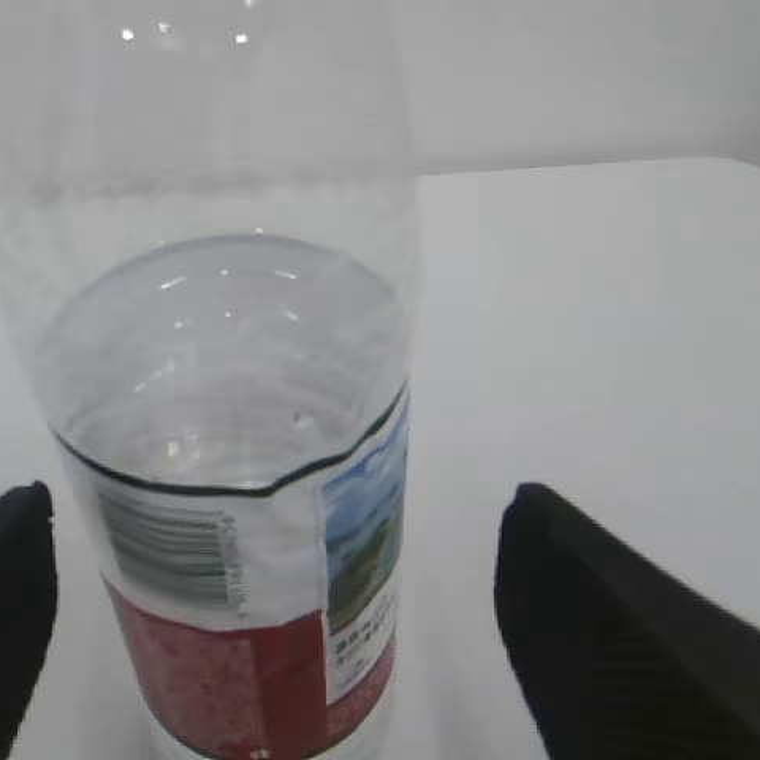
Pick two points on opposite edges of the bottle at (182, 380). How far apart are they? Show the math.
Actual size ≈ 14.4 cm
Edge pixels: (32, 380), (406, 380)
Apparent size = 406 - 32 = 374 px
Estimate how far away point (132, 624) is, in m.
0.134
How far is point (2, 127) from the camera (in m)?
0.403
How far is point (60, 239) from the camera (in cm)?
38.1
